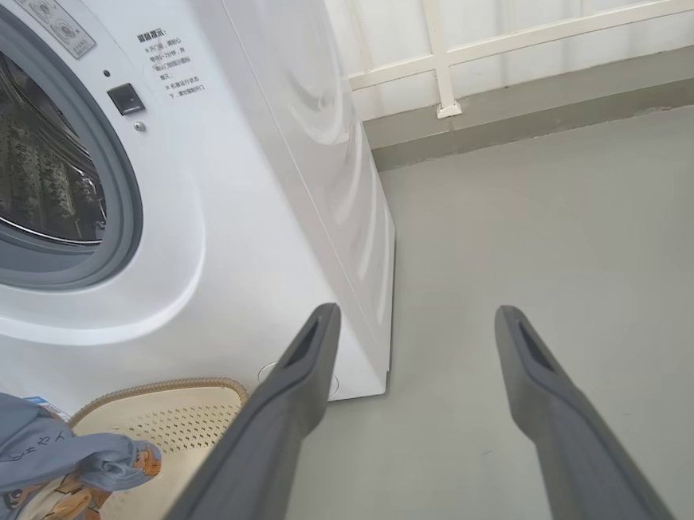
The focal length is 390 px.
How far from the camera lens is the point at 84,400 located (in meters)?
0.59

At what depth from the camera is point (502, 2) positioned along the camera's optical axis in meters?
0.87

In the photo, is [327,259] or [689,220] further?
[689,220]

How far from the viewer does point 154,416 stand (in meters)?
0.55

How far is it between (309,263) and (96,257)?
0.22 metres

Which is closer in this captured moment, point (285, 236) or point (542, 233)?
point (285, 236)

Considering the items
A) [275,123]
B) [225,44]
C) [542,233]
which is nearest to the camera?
[225,44]

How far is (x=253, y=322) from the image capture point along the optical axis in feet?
1.44

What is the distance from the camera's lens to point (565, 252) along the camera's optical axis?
1.936 ft

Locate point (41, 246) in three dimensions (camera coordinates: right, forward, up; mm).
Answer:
(-352, 498, 16)

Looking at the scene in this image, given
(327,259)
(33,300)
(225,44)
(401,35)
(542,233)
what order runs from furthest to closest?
(401,35) > (542,233) > (33,300) > (327,259) > (225,44)

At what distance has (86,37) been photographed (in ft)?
0.95

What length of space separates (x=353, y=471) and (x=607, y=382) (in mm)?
313

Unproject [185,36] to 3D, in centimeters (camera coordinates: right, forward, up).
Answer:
(-10.5, 26.7, 14.7)

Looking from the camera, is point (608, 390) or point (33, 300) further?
point (33, 300)

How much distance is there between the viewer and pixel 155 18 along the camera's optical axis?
262 millimetres

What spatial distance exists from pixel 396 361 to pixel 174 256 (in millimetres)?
317

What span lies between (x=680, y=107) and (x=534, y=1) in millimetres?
428

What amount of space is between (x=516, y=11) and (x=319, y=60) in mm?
687

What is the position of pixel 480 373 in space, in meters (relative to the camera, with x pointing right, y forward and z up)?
(0.172, 0.487, -0.148)

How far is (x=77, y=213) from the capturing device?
0.57 metres

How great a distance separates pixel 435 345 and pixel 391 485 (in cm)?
19.2

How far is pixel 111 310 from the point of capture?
47.5 cm
